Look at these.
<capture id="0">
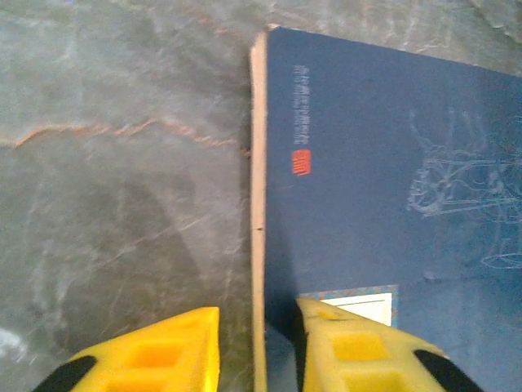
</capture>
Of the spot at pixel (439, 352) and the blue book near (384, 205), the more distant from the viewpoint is the blue book near (384, 205).
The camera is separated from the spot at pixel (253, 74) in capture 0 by 10 centimetres.
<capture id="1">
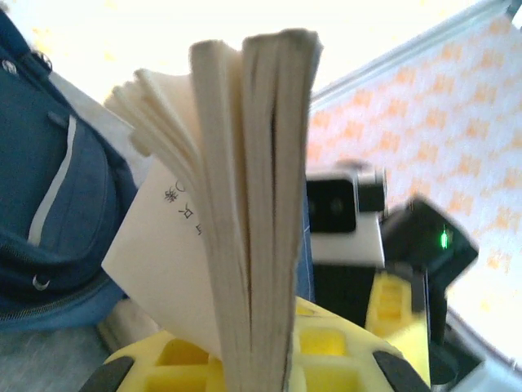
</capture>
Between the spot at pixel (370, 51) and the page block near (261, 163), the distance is 90 centimetres.
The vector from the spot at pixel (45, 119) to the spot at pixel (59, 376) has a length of 26 centimetres.
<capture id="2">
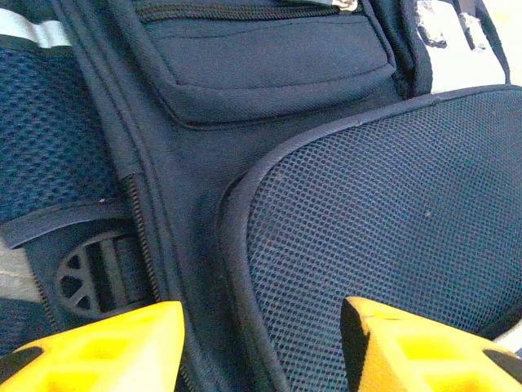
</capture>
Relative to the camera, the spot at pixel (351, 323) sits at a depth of 8 centimetres.
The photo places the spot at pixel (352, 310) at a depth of 8 centimetres.
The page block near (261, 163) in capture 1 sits 5 centimetres from the camera.
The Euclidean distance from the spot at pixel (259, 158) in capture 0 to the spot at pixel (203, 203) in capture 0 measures 2 centimetres.
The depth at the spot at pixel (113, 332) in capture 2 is 7 centimetres.
